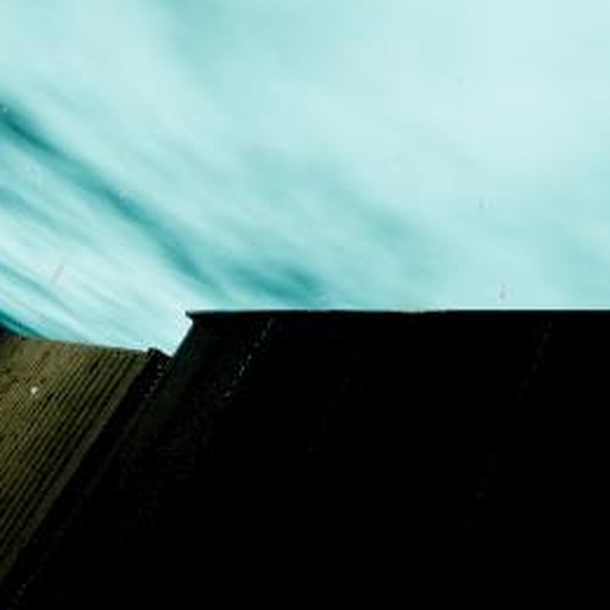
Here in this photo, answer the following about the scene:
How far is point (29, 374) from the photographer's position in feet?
36.2

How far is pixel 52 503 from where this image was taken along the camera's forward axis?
682 centimetres

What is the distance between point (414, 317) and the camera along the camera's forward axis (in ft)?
11.6

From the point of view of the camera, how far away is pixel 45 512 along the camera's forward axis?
682 centimetres

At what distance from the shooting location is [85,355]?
363 inches

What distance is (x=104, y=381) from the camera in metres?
8.12

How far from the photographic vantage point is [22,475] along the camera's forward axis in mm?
8321
